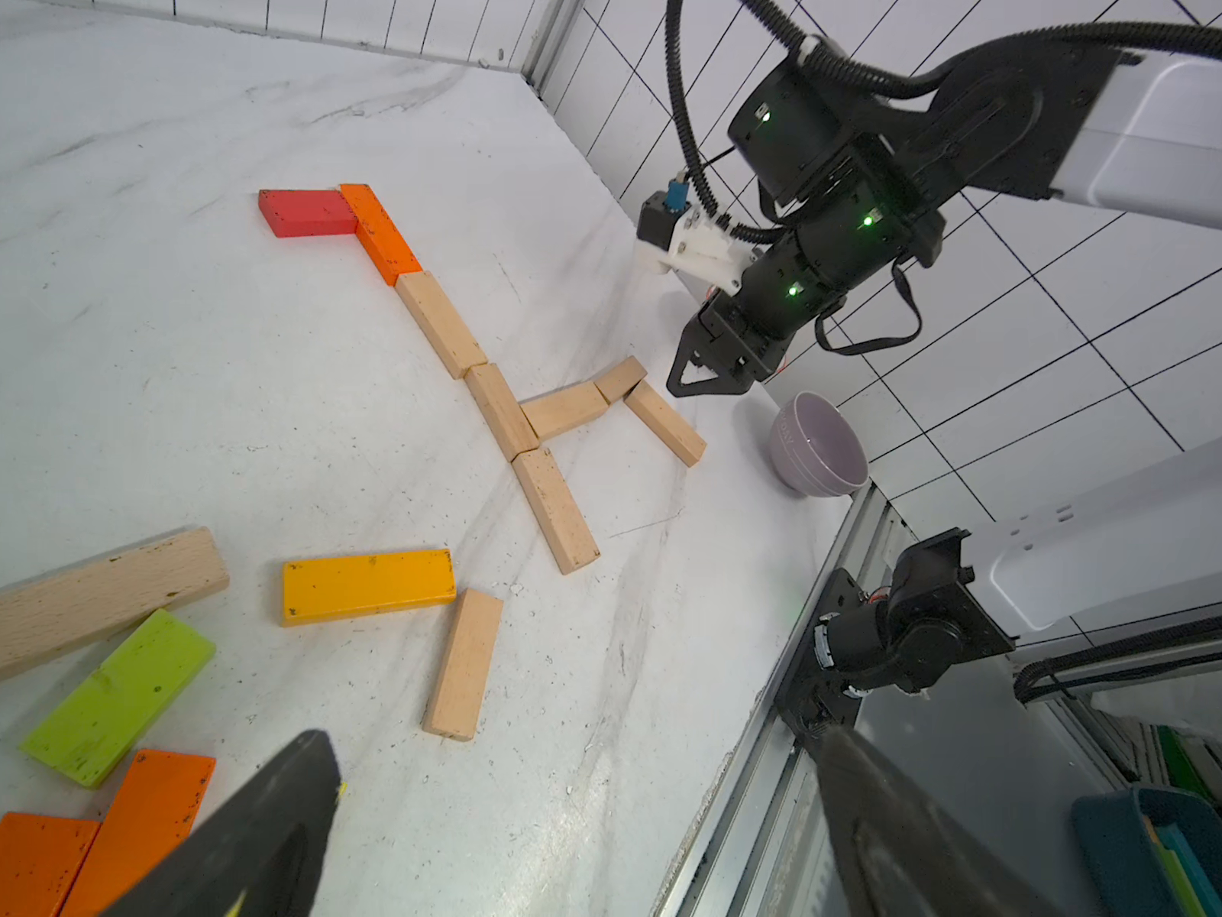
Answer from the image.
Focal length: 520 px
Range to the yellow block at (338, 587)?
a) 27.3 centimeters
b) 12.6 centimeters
a
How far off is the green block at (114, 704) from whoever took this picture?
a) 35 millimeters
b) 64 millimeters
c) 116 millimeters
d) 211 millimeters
d
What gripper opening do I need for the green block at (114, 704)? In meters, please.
0.031 meters
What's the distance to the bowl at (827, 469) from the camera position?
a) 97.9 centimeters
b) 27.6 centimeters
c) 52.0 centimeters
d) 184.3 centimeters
c
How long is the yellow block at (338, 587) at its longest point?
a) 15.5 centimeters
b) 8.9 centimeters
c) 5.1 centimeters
b
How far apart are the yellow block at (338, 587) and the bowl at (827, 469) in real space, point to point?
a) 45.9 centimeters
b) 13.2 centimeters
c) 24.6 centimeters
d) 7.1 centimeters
a
